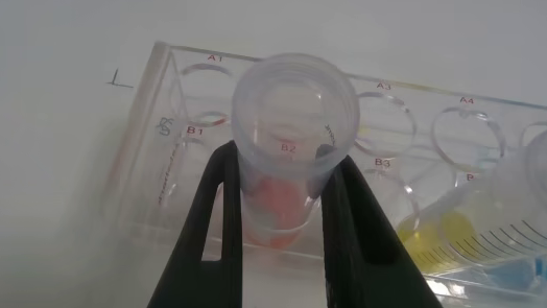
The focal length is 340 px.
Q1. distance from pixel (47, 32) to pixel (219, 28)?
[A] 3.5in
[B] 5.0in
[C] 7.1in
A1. B

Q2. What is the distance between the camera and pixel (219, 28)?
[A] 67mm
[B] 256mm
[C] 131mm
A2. B

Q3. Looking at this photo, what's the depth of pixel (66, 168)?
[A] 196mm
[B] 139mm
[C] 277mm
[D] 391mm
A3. A

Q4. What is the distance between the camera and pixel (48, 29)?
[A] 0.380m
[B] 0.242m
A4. B

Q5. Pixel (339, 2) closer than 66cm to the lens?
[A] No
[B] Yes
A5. B

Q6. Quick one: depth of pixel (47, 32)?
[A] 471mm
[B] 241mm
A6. B

